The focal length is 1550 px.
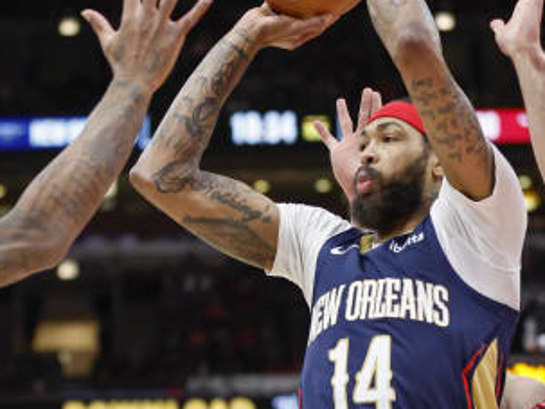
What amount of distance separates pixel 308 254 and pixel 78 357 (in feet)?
65.1

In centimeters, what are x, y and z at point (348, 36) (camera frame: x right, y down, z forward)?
(118, -262, 2437)

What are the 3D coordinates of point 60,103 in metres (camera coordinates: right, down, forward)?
(-3.08, -1.46, 22.42)

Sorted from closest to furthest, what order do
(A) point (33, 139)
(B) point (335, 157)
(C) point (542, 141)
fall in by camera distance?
(C) point (542, 141) → (B) point (335, 157) → (A) point (33, 139)

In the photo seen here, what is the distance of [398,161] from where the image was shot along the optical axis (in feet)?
15.4

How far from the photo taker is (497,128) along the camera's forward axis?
70.6ft

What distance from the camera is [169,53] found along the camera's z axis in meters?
3.53

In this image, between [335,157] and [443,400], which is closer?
[443,400]

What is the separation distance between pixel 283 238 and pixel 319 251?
0.18 metres

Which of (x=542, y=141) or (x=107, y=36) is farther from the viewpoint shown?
(x=542, y=141)

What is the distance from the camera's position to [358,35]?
24.4 meters

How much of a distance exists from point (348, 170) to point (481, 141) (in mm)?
940

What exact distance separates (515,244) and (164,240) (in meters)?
20.8

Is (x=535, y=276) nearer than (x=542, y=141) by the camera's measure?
No

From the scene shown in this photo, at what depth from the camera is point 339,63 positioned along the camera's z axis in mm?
23789

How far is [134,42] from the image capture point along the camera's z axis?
3.52 meters

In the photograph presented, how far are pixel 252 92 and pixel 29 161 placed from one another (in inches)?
133

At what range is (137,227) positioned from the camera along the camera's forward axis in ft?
83.3

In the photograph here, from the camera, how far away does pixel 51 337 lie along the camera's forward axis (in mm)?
25374

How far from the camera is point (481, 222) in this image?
14.4ft

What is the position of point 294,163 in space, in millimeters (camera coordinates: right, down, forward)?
(307, -590, 22143)

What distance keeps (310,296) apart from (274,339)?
17843mm

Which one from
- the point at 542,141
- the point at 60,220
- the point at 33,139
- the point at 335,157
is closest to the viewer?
the point at 60,220
